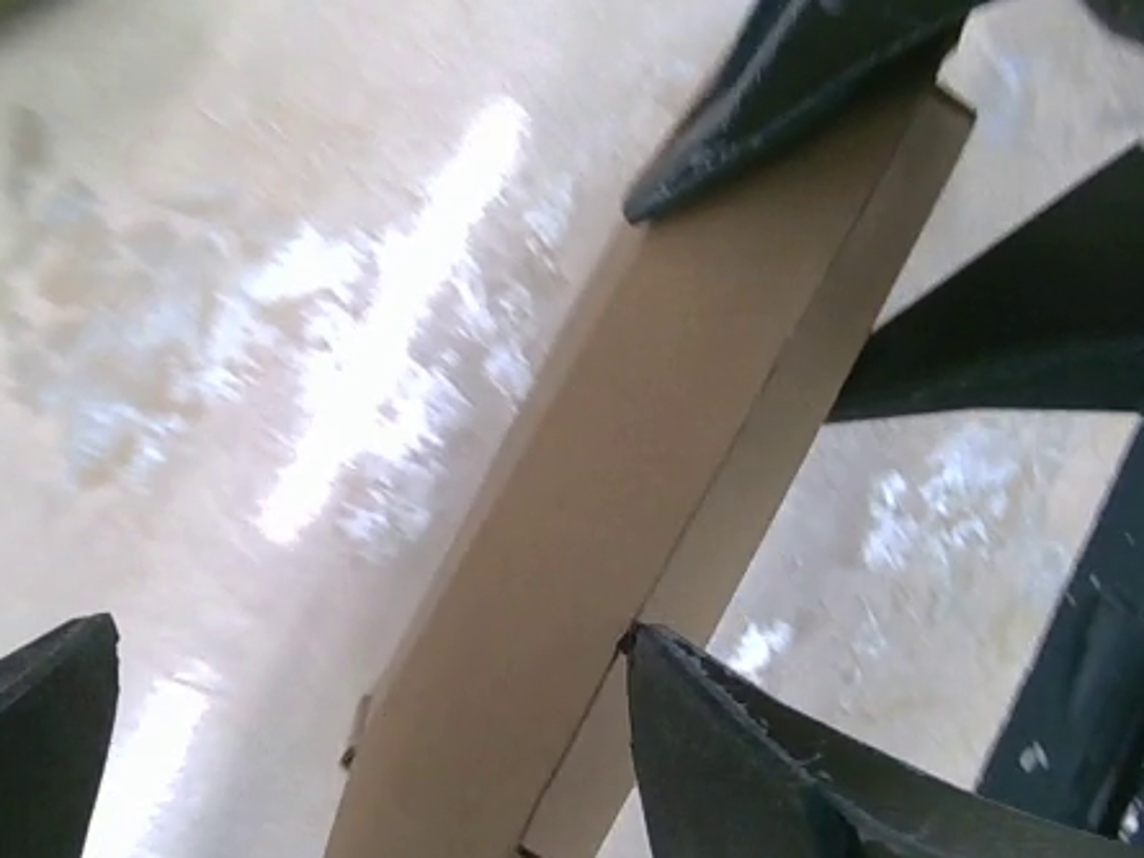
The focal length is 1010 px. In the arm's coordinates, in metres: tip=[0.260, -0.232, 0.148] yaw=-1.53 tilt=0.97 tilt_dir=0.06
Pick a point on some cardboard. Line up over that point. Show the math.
Cardboard: at (720, 325)
Where the gripper would land: (398, 627)
Error right in the image ≈ 0.057 m
Error up in the image ≈ 0.052 m
Image right, in the arm's axes = (cos(yaw), sin(yaw)) = (cos(-1.53), sin(-1.53)) = (0.041, -0.999)
Image up, in the arm's axes = (-sin(yaw), cos(yaw)) = (0.999, 0.041)
Move = error right × image right + error up × image up = 0.057 × (0.041, -0.999) + 0.052 × (0.999, 0.041) = (0.054, -0.055) m
Goal = tip + move = (0.260, -0.232) + (0.054, -0.055) = (0.314, -0.287) m
Length of the move = √(0.054² + (-0.055)²) = 0.077 m
Lined up before the move (within 0.02 m)? 0.077 ≥ 0.02, so no
